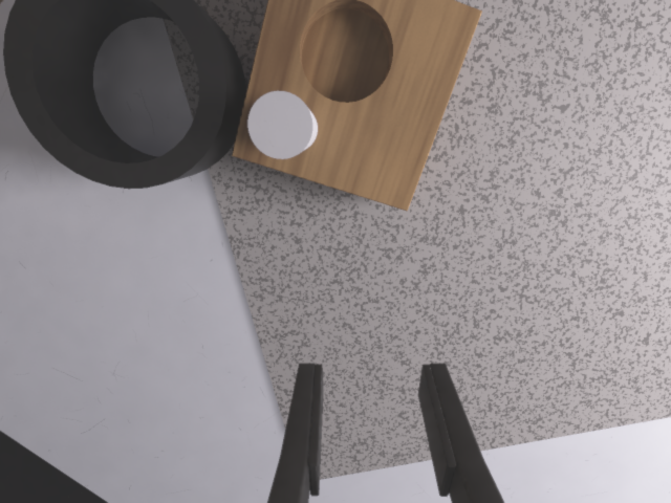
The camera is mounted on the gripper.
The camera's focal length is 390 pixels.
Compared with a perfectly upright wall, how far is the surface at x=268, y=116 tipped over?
90 deg.

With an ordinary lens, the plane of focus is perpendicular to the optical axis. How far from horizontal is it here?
17 deg.

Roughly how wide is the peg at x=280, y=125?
0.02 m.

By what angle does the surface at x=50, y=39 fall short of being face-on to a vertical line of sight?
90 deg.

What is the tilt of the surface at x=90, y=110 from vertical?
0 deg.

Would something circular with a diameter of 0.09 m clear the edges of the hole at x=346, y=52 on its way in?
No.

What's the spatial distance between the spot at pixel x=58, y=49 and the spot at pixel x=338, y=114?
0.14 m.

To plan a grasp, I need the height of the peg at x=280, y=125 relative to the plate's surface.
0.06 m.

